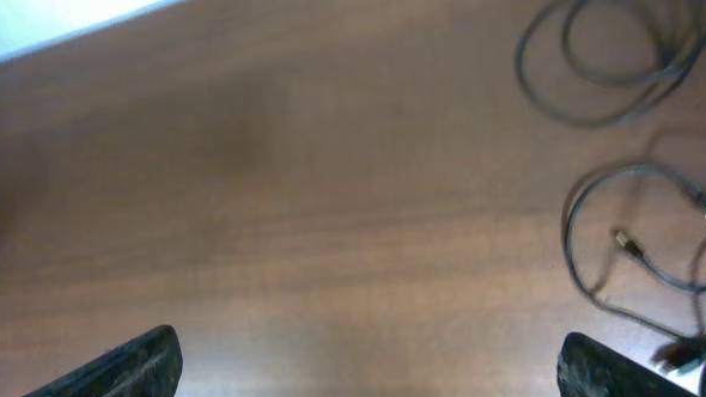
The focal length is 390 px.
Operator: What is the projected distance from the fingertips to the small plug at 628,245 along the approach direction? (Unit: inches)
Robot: 11.5
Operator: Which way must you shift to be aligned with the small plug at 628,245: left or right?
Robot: right
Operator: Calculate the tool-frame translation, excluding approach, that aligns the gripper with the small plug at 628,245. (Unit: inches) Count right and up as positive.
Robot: (10.7, -5.2)
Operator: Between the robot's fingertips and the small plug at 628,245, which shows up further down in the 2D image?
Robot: the robot's fingertips
